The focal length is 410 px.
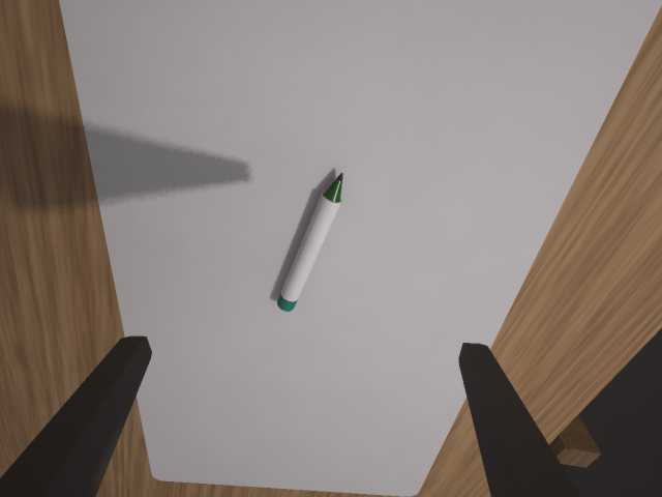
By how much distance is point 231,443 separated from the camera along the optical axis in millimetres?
334

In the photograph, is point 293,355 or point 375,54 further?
point 293,355

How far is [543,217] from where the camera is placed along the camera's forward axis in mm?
219

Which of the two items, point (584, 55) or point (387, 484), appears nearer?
point (584, 55)

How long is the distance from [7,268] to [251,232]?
0.476 feet

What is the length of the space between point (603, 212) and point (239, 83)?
19.6 centimetres

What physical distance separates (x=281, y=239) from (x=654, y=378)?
2006 millimetres

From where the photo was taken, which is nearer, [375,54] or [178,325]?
[375,54]

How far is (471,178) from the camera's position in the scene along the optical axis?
20.7 cm

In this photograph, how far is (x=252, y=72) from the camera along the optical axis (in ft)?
0.587

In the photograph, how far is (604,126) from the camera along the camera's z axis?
193 millimetres

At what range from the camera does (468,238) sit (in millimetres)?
226

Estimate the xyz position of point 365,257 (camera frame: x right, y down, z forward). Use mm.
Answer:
(20, 5, 233)

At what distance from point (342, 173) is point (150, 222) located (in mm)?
107

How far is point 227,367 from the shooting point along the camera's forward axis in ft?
0.929

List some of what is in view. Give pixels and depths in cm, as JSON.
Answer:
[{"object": "pen", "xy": [311, 244], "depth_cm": 21.6}]

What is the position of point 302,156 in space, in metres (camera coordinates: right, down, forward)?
(-0.014, -0.045, 0.200)

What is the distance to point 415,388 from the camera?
0.297 metres
